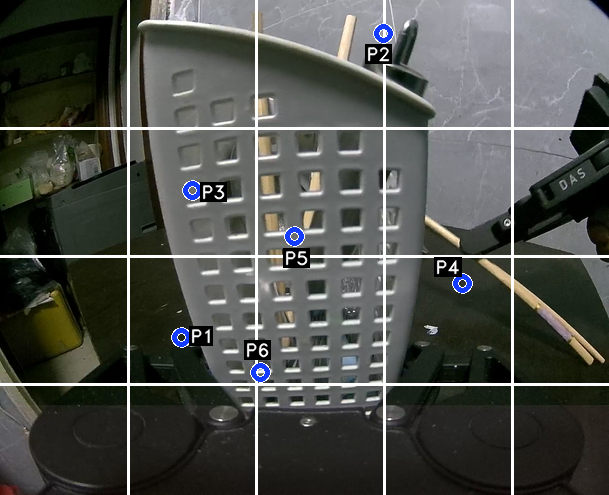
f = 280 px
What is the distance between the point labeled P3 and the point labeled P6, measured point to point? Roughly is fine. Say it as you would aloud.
six centimetres
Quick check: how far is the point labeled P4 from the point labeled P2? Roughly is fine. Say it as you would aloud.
forty-five centimetres
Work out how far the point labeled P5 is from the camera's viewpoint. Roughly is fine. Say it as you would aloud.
seven centimetres
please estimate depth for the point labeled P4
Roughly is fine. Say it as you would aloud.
twenty-six centimetres
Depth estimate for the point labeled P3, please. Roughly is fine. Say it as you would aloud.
six centimetres
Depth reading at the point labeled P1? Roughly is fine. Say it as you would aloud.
twenty-one centimetres
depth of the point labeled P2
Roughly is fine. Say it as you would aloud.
thirty-eight centimetres
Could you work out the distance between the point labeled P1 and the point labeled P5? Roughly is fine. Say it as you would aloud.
eighteen centimetres
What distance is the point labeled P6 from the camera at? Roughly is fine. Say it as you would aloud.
eight centimetres
